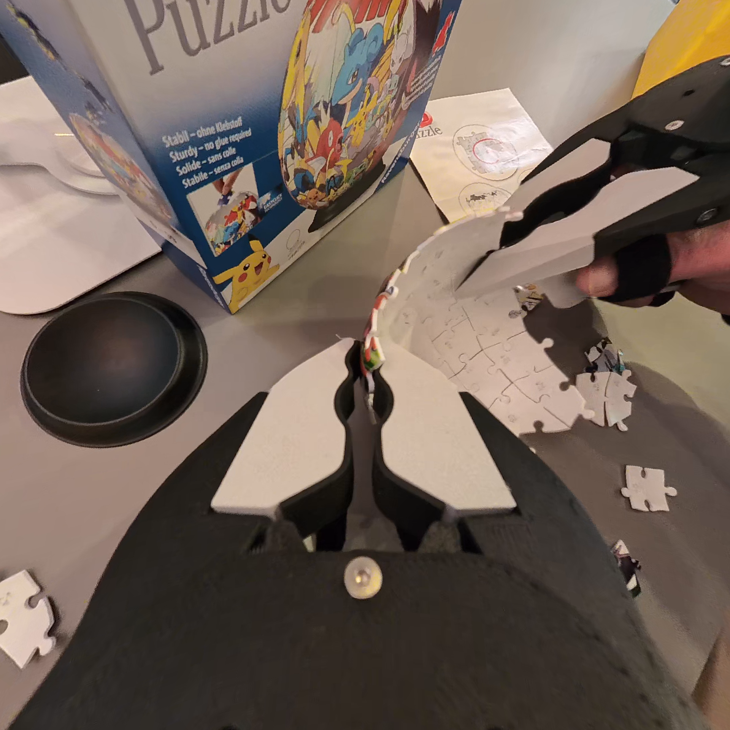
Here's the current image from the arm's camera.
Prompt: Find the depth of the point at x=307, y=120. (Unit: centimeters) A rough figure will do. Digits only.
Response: 13

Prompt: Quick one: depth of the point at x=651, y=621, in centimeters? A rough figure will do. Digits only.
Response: 18

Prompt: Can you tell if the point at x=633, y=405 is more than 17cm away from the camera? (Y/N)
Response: Y.

